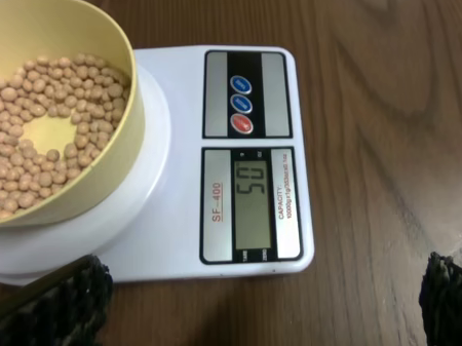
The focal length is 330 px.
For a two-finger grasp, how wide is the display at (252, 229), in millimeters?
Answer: 19mm.
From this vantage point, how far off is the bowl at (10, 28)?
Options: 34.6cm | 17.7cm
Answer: 17.7cm
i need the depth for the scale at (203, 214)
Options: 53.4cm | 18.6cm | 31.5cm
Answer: 18.6cm
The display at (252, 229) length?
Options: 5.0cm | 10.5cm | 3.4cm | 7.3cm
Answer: 5.0cm
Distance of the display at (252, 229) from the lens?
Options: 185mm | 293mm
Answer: 185mm
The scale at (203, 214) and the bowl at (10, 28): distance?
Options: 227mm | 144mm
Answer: 144mm
